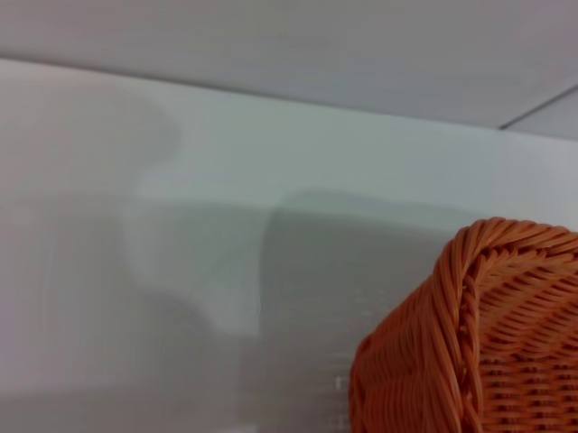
How far away does point (229, 152) sit from the point where this was shot? I need it in cm. A rough figure will do. Say it as you would aloud.
=> twenty-nine centimetres
Between point (40, 156) and point (319, 179), how far is it? I need it in cm. A rough figure will do. Say it as you would aloud.
=> fourteen centimetres
What distance is there between point (113, 148) and point (153, 30)? I need it in cm. A rough figure will do. Say it as you would aloud.
=> six centimetres
How far back from the lens is point (319, 179)? I need it in cm. A rough figure will do. Say it as you would aloud.
=> thirty centimetres
i need the depth for point (153, 30)
I need it in cm. A rough figure will do. Say it as you would aloud.
=> twenty-four centimetres
Point (40, 156) is how far from the camera? I need it in cm. A rough figure will do. Say it as you would aloud.
=> twenty-five centimetres
